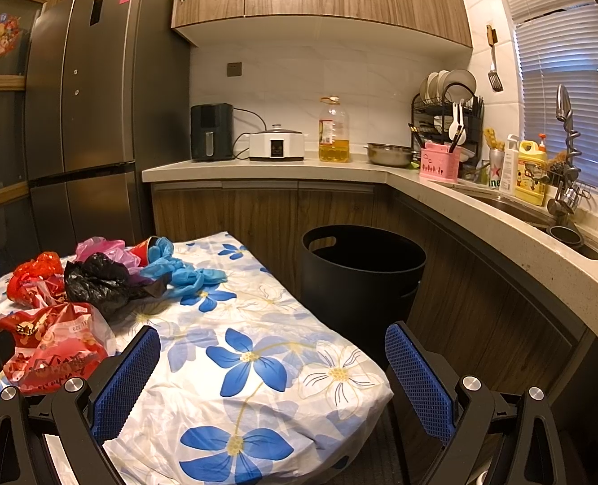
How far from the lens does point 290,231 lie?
1.087m

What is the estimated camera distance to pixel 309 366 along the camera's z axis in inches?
11.65

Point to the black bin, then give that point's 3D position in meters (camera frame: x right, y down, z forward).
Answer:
[362, 275], at (0.088, 0.046, 0.371)

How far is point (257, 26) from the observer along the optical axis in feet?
3.474

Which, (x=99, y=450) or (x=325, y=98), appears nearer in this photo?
(x=99, y=450)

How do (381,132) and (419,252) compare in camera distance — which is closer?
(419,252)

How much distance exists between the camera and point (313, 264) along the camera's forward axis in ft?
1.375

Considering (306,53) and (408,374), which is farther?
(306,53)

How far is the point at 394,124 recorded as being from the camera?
1.450 meters

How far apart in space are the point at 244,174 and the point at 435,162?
2.373ft

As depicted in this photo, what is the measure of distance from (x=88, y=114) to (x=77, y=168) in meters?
0.236

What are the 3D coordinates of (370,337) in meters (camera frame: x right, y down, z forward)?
(0.118, 0.151, 0.413)

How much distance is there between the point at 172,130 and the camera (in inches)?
47.96

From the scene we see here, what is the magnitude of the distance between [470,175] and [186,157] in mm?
1509

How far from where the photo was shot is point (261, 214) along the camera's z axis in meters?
1.061

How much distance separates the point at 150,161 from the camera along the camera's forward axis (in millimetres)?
1033

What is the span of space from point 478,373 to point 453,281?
0.727 ft

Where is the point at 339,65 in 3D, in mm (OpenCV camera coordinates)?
(259, -1025, 1331)
